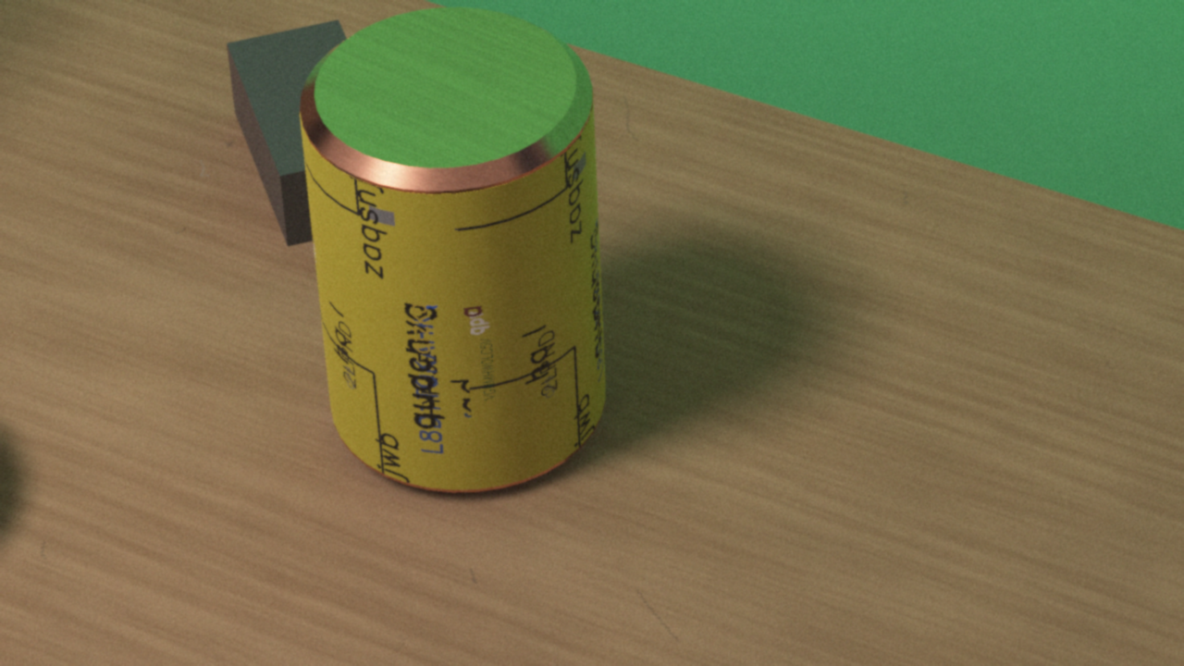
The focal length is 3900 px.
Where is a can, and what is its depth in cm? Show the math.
Position in the image: (457, 247)
Endpoints: (315, 256), (598, 243)
Size in pixels = sqrt((598 - 315)^2 + (256 - 243)^2) = 283 px
Physical size: about 7.3 cm
Distance = focal length * physical size / size in pixels = 3900 * 7.3 / 283 = 100.6 cm
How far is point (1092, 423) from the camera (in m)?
1.041
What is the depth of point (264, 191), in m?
1.127
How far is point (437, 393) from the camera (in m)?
1.001
